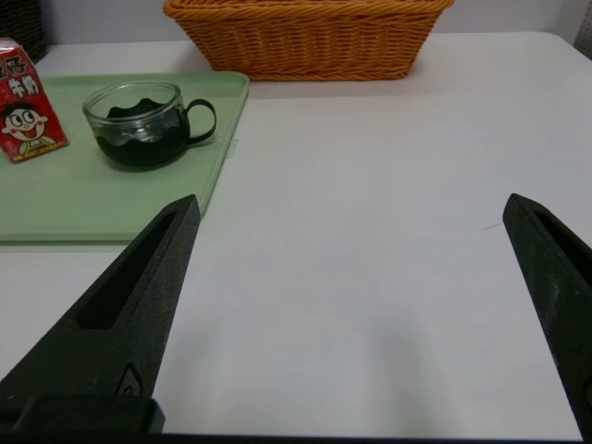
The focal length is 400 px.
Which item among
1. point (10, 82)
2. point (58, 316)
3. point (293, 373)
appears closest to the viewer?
point (293, 373)

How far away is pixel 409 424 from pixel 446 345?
0.045 meters

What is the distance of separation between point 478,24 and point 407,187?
402 millimetres

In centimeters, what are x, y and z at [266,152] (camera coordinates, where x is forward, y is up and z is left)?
(34.2, 5.9, 2.4)

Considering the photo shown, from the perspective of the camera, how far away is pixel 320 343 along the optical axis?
7.92 inches

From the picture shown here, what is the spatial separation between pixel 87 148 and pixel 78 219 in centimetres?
10.3

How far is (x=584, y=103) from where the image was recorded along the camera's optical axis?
37.3 cm

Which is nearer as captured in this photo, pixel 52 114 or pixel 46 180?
pixel 46 180

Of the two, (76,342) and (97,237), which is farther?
(97,237)

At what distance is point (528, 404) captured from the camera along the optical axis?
6.65 inches

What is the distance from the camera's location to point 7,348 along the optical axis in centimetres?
21.4

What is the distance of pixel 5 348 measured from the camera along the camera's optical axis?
0.214 meters

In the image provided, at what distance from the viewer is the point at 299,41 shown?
411mm

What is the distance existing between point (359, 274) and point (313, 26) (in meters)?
0.275

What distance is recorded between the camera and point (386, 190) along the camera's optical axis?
0.290 meters

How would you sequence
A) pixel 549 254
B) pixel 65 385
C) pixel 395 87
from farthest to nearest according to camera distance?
pixel 395 87
pixel 549 254
pixel 65 385

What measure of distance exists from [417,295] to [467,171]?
132mm

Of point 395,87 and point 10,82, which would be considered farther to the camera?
point 395,87

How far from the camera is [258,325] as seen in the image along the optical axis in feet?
0.697

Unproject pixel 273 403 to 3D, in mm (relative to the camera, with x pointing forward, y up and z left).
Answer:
(181, -82, 10)

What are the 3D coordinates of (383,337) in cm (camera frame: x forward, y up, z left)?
(20.0, -5.9, -4.4)

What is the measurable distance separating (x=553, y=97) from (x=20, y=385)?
0.466 metres

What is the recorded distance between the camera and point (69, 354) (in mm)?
68
